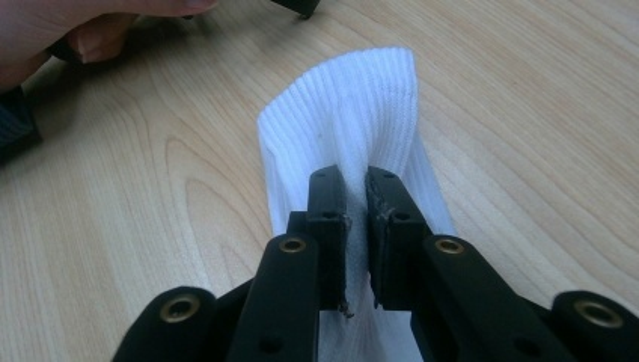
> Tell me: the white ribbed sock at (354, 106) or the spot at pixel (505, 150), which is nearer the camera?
the white ribbed sock at (354, 106)
